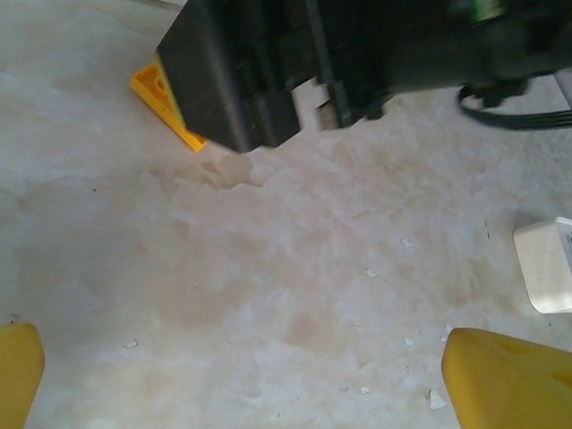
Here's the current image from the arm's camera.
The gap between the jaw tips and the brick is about 20.1 cm.
